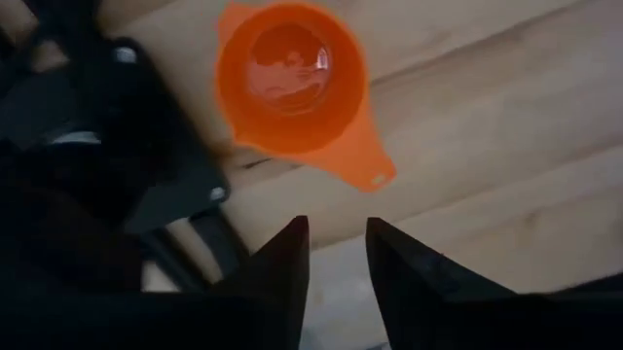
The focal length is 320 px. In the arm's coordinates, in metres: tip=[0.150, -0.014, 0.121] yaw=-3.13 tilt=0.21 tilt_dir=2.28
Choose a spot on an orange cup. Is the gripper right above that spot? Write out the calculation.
Orange cup: at (290, 79)
Going straight down, the gripper lands at: (309, 133)
Offset right in the picture ≈ -0.009 m
Offset up in the picture ≈ 0.026 m
Picture right, in the arm's axes = (cos(yaw), sin(yaw)) = (cos(-3.13), sin(-3.13)) = (-1.000, -0.012)
Picture up, in the arm's axes = (-sin(yaw), cos(yaw)) = (0.012, -1.000)
Move = offset right × picture right + offset up × picture up = -0.009 × (-1.000, -0.012) + 0.026 × (0.012, -1.000) = (0.009, -0.026) m
New position = tip + move = (0.150, -0.014) + (0.009, -0.026) = (0.159, -0.040) m
Length of the move = √(0.009² + (-0.026)²) = 0.028 m
Lined up (within 0.02 m)? 0.028 ≥ 0.02, so no
